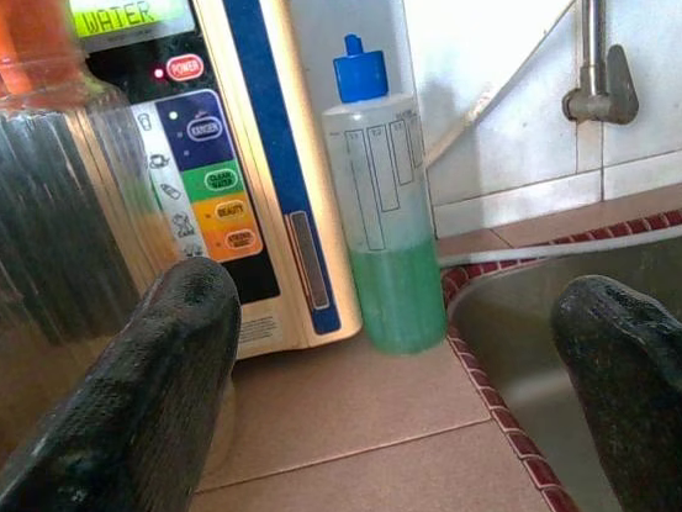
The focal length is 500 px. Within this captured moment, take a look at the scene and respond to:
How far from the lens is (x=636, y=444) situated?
2.80 inches

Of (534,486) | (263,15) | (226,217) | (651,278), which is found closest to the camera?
(534,486)

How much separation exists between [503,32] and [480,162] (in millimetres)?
118

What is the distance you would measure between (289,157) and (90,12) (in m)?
0.120

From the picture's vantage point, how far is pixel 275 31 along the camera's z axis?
0.873 ft

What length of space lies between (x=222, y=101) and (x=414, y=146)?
0.371 feet

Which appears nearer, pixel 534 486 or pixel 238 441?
pixel 534 486

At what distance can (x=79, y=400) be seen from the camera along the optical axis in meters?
0.061

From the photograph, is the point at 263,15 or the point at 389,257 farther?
the point at 389,257

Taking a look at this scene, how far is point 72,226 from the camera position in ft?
0.779

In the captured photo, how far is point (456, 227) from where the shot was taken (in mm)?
511

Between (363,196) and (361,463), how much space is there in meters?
0.152

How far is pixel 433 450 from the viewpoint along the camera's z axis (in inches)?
10.38

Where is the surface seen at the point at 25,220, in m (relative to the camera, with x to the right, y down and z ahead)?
(-0.140, -0.016, 0.228)

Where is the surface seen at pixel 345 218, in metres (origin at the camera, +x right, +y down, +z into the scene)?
(0.003, -0.023, 0.312)

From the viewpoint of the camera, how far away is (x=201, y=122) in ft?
0.919

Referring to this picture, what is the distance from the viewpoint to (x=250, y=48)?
0.879 feet

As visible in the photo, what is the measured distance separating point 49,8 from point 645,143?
1.730 ft

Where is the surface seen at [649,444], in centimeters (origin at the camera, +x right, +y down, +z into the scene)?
(4.4, 2.7, 6.9)

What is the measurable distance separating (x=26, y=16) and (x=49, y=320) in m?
0.138

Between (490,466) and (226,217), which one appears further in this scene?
(226,217)

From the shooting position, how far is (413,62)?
0.450 meters

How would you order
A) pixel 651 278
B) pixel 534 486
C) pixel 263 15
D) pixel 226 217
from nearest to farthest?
pixel 534 486
pixel 263 15
pixel 226 217
pixel 651 278
